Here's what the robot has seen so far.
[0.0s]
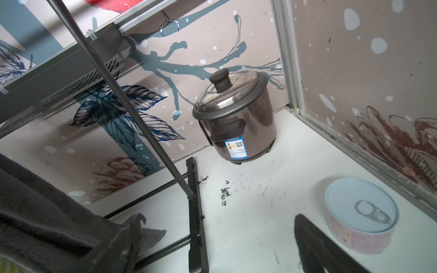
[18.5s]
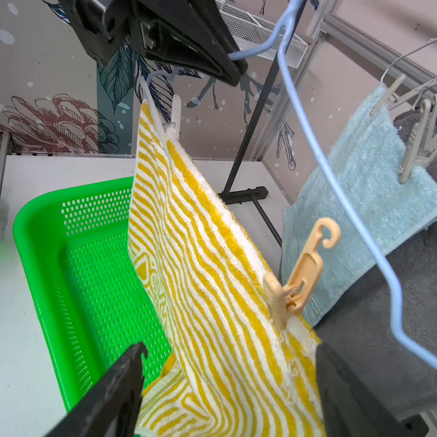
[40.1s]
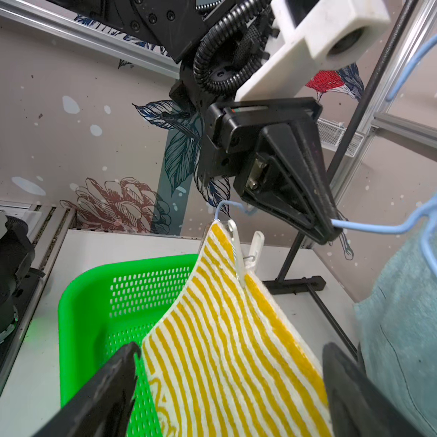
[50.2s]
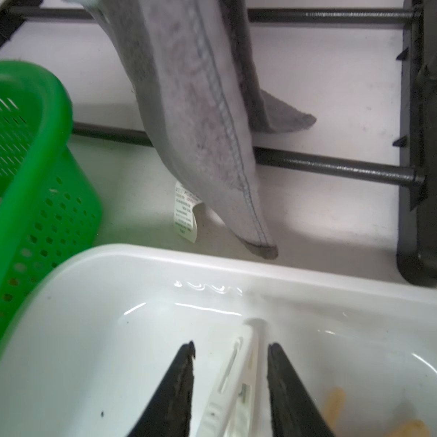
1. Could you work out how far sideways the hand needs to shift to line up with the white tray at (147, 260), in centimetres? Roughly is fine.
left 4 centimetres
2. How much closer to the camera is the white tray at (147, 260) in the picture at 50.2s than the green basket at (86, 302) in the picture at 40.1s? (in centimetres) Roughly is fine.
22 centimetres
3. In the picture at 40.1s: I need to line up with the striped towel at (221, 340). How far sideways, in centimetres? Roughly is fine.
left 1 centimetre
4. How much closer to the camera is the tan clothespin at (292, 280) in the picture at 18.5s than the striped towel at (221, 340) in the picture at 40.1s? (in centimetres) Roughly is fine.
11 centimetres
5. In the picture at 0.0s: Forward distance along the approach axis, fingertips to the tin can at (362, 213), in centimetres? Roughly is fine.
around 8 centimetres
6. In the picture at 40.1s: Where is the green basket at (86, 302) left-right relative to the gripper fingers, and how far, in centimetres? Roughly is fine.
left 20 centimetres
